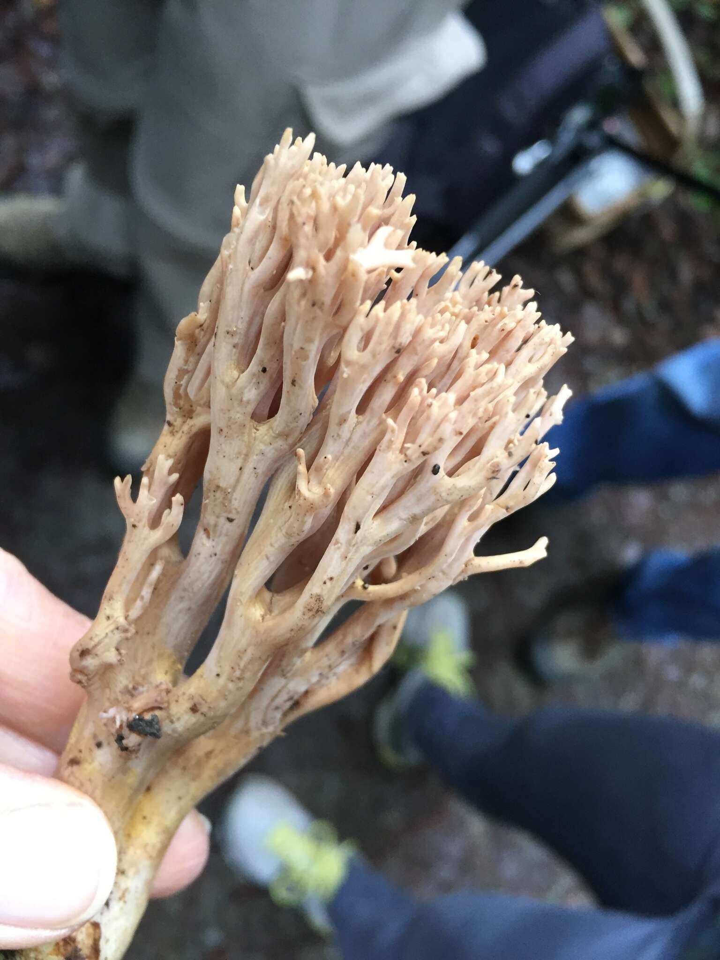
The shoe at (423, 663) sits 127.3 cm from the camera.
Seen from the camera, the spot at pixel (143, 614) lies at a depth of 66.8 cm.
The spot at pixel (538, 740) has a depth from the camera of 99.9 cm.
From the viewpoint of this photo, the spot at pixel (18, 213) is 111.5 cm away.
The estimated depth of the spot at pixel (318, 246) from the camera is 55.2 cm.
